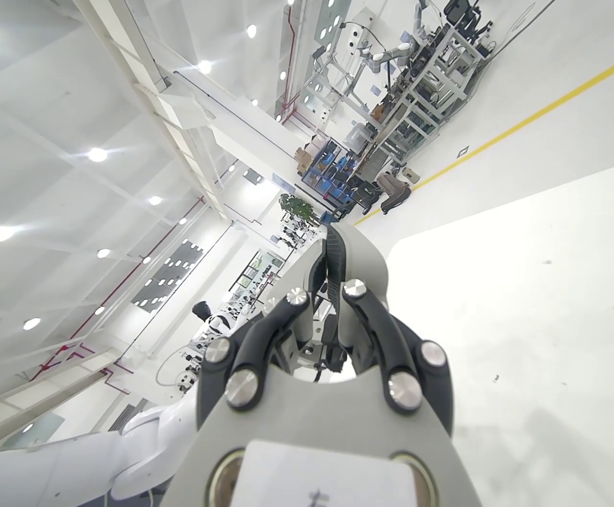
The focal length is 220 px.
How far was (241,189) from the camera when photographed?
6.704 meters

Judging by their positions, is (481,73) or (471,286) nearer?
(471,286)

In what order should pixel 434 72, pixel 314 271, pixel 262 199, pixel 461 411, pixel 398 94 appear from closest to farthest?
pixel 314 271
pixel 461 411
pixel 434 72
pixel 398 94
pixel 262 199

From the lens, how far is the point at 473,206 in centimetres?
167.7

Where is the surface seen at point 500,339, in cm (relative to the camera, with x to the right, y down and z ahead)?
(28.4, 16.5, 34.7)

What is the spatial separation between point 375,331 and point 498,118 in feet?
9.634

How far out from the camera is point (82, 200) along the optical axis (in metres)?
4.046

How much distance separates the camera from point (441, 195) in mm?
2173

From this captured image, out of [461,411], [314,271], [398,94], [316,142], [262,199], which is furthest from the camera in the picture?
[262,199]

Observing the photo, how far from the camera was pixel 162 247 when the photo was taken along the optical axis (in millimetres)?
6350

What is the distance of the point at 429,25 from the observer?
3.567 m

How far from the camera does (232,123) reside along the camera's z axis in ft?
14.244

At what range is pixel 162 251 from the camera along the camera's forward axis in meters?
6.325

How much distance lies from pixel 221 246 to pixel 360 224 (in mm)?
4806

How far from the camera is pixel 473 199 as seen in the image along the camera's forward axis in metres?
1.732

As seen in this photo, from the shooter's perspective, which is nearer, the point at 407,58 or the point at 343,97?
the point at 407,58

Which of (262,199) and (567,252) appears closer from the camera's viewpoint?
(567,252)

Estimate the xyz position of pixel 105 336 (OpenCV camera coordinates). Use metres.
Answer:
(-6.032, 2.728, 5.874)

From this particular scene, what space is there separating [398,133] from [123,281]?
801.5cm

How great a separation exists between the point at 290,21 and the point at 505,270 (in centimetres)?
690.5

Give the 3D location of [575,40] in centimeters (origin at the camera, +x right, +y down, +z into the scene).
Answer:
(212.0, -167.2, 178.0)

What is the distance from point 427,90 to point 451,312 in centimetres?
418.9

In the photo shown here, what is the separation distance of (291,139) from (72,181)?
3.972 m
